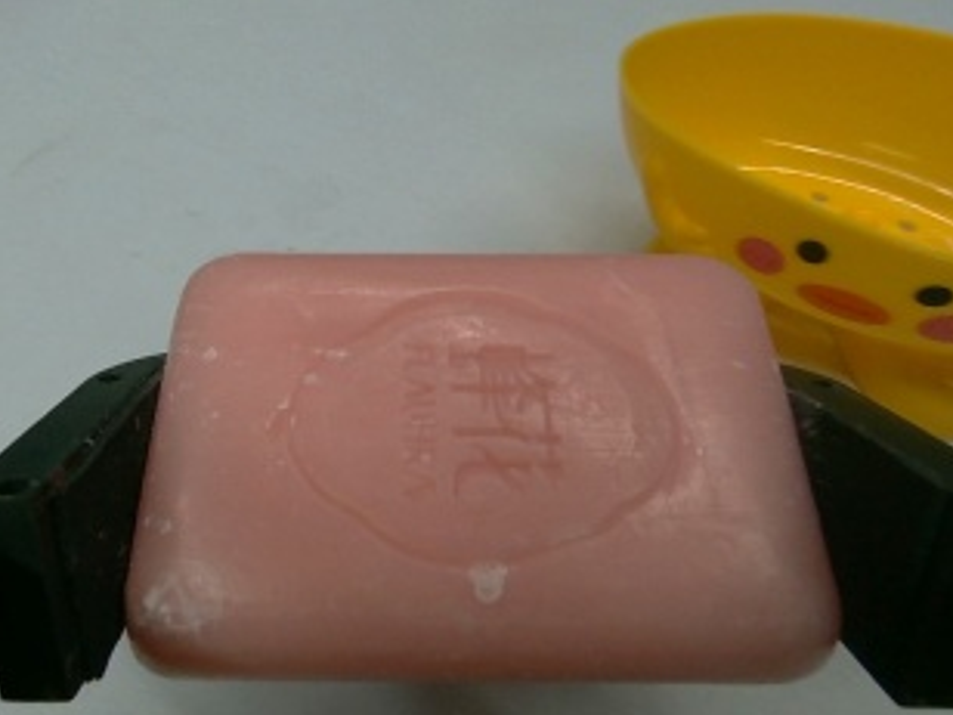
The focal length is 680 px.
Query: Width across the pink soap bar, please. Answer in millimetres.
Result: About 49 millimetres.
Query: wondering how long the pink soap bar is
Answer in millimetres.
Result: About 74 millimetres.
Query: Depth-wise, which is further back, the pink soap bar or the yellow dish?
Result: The yellow dish.
